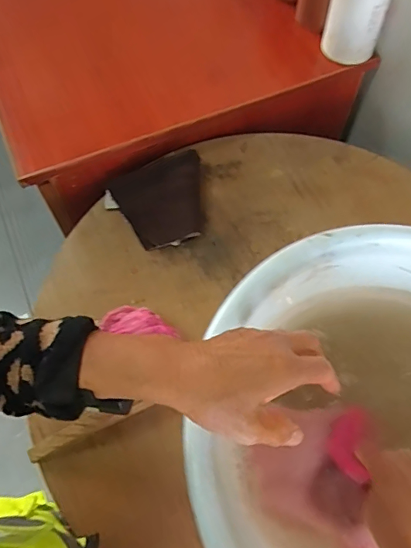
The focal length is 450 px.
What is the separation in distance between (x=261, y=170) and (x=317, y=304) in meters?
0.246

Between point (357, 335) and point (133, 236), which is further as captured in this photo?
point (133, 236)

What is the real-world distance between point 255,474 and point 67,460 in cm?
21.0

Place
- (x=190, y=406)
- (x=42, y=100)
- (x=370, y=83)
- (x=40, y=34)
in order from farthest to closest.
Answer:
1. (x=42, y=100)
2. (x=40, y=34)
3. (x=370, y=83)
4. (x=190, y=406)

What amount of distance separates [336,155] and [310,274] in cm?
29.9

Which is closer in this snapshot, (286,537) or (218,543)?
(218,543)

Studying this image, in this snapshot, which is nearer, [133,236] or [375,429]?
[375,429]

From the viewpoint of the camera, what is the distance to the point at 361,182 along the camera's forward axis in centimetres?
66.8

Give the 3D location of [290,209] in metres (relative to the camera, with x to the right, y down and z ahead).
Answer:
(0.126, -0.096, 0.655)

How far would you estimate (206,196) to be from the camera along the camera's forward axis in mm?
655

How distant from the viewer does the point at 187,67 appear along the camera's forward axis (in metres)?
1.355

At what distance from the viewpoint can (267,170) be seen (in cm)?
66.4

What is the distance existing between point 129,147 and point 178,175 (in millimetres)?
86

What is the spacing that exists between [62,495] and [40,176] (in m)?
0.406

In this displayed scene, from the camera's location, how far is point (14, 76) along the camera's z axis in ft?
3.918

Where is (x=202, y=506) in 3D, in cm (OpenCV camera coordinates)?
(-0.2, 18.6, 37.3)

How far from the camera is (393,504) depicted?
0.329 meters

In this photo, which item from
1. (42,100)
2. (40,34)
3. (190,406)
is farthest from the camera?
(42,100)

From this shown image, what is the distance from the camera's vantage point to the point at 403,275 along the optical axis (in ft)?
1.585

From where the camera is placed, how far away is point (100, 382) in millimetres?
301

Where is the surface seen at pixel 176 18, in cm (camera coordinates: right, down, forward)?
(-7.9, -70.0, 120.0)

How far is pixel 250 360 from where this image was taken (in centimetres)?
31.7

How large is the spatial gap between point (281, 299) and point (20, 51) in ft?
3.491
